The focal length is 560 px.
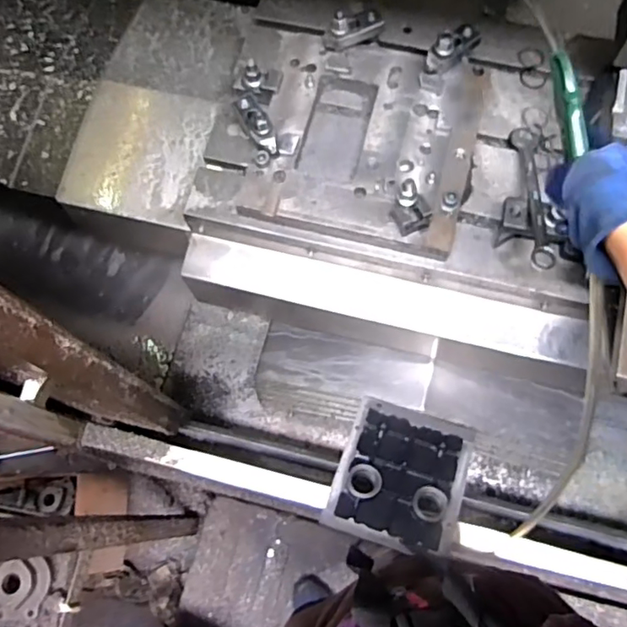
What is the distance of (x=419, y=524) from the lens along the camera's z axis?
2.792ft

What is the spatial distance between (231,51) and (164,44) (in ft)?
0.395

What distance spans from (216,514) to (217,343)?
45.5 centimetres

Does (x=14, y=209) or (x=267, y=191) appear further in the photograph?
(x=14, y=209)

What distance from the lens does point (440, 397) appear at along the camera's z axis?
990mm

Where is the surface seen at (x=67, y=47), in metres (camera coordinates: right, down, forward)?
(-0.452, -0.483, 1.080)

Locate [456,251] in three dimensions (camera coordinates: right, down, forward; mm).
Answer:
(219, -91, 854)

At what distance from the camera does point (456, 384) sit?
0.991 meters

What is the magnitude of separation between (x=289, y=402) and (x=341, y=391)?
0.112 meters

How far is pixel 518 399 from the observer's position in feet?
3.309

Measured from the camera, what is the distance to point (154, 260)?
1.366m

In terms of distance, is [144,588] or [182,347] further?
[144,588]

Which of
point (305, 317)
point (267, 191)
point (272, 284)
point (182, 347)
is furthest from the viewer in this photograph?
point (182, 347)

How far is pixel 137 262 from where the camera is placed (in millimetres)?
1356

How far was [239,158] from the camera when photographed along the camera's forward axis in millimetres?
923

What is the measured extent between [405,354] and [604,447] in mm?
485

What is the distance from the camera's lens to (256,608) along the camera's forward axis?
4.174ft

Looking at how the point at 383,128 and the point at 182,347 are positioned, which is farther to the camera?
the point at 182,347

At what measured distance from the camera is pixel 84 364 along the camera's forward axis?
643mm

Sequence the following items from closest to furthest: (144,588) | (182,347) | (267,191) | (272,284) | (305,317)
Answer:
(267,191) → (272,284) → (305,317) → (182,347) → (144,588)

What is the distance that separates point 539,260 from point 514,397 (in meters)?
0.343

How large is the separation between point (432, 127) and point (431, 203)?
13.2 centimetres

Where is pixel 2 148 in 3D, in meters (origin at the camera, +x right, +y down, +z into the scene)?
(-0.546, -0.286, 1.019)
